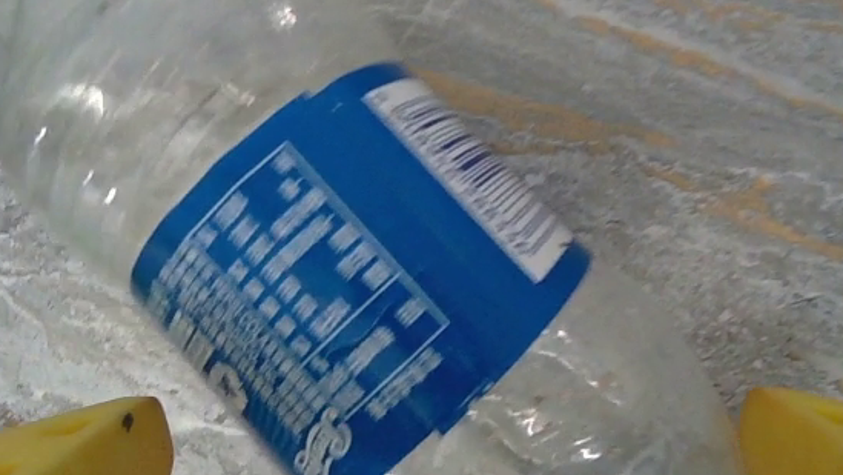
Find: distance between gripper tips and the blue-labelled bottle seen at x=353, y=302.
3.4 centimeters.

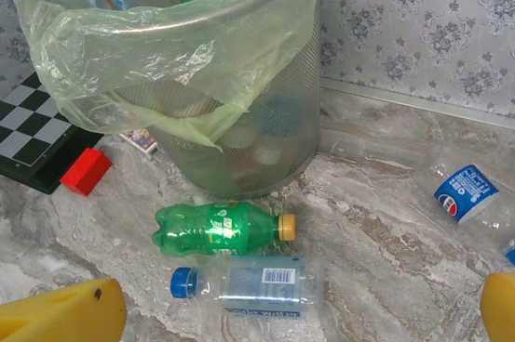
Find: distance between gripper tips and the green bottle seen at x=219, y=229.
31.7 centimeters.

